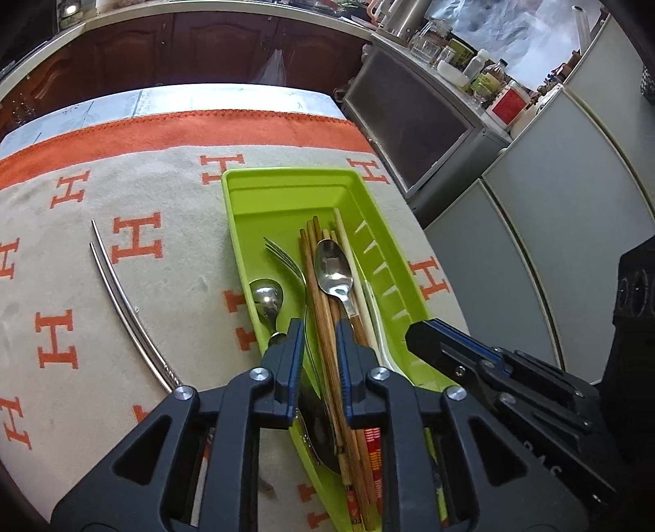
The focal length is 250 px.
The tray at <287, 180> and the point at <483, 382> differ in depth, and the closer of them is the point at <483, 382>.
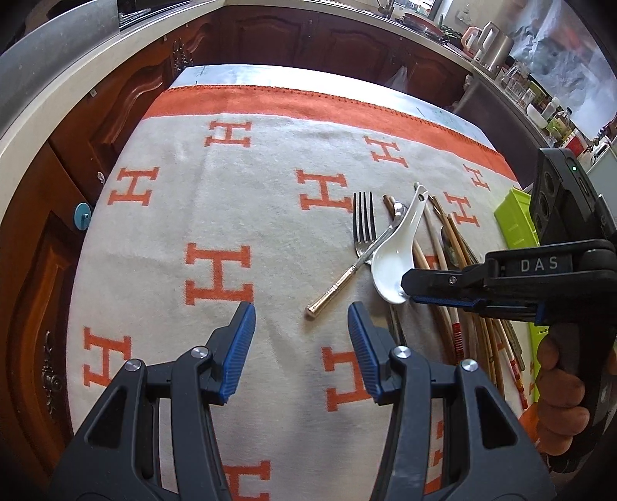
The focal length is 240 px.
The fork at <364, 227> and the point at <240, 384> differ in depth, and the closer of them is the point at <240, 384>.
